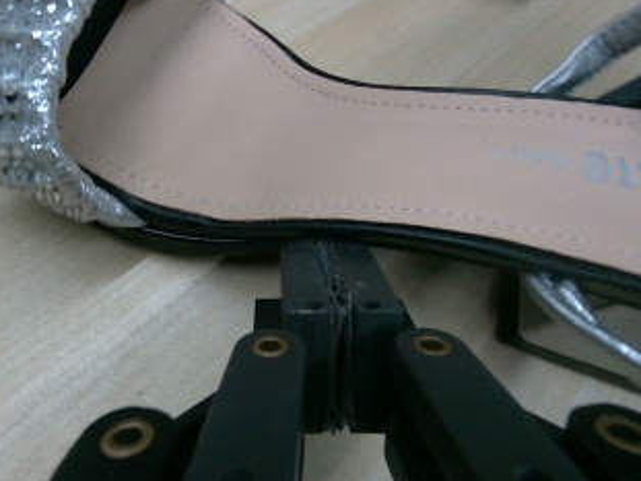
Camera distance of pixel 266,50 in centimeters? Number only.
Answer: 14
Report the depth value at pixel 132,120. (in centimeters) Number only.
Answer: 11
What is the true 3D distance from pixel 34,143 to pixel 266,50 in centimeters? Number only.
Answer: 8
In terms of distance to the camera, which is greater: pixel 549,201 or pixel 219,124?
Answer: pixel 219,124
Can you estimate how far pixel 347,151 is from pixel 118,141 in centimeters? Number only.
Answer: 6
how far away is pixel 347,151 from the camera in this shot
(in centimeters) Number only.
Answer: 12
From this vantage point, how far off is pixel 34,143 in centimeters? Number only.
Answer: 8
